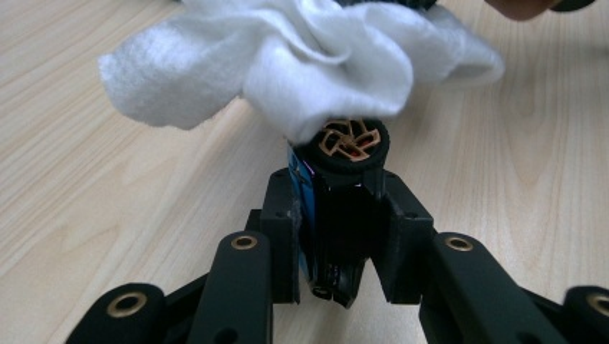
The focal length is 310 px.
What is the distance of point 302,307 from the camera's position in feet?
0.391

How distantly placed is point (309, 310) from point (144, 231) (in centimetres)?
7.9

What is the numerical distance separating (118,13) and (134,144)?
0.145 m

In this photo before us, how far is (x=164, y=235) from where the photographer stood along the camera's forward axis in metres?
0.136

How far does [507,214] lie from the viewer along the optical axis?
0.467ft

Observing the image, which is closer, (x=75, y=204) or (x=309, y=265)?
(x=309, y=265)

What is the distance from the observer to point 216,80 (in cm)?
7.5

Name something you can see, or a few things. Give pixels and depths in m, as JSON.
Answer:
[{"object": "crumpled white wipe", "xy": [287, 58], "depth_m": 0.069}]

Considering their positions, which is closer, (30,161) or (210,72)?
(210,72)

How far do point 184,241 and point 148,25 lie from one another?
0.606 feet

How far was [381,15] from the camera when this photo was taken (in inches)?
2.65

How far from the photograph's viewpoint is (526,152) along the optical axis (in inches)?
6.44

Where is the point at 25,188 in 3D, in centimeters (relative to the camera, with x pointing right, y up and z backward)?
(-13.5, -0.8, -14.9)

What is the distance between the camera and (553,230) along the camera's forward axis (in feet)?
0.452

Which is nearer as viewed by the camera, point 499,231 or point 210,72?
point 210,72

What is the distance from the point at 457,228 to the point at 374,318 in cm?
5.6

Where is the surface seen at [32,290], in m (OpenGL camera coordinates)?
(-0.107, -0.047, -0.122)

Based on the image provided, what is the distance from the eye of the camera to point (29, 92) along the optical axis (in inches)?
7.45
